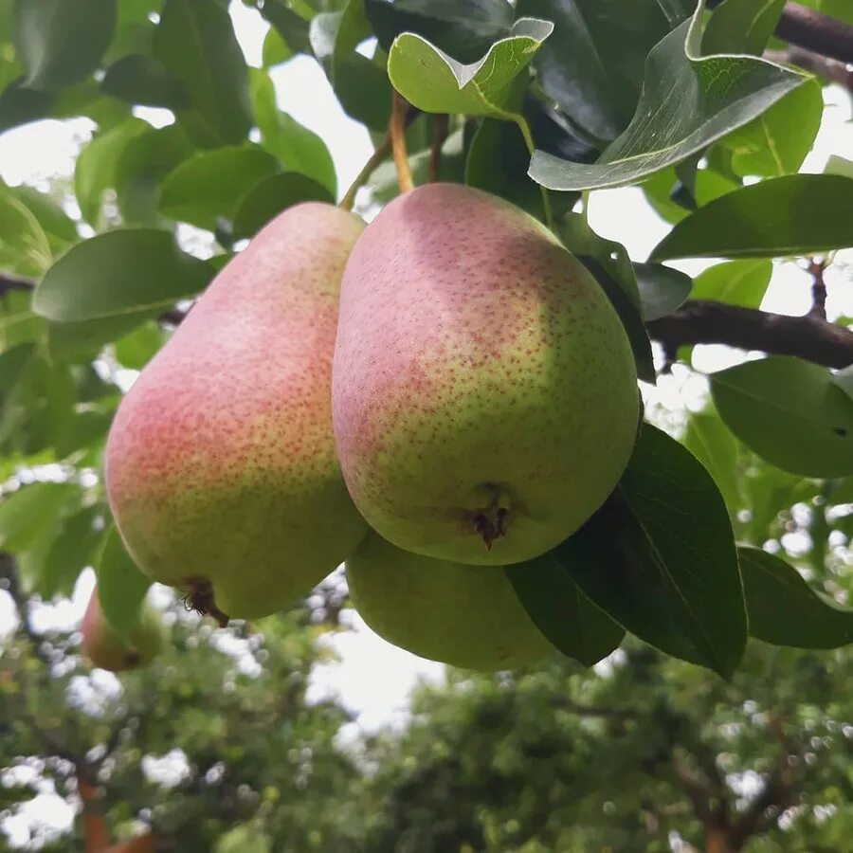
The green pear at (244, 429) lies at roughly 0.299 m from the camera.
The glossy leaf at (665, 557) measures 0.036 m across.
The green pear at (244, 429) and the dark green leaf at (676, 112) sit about 0.113 m from each other.
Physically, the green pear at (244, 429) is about 0.092 m in length.
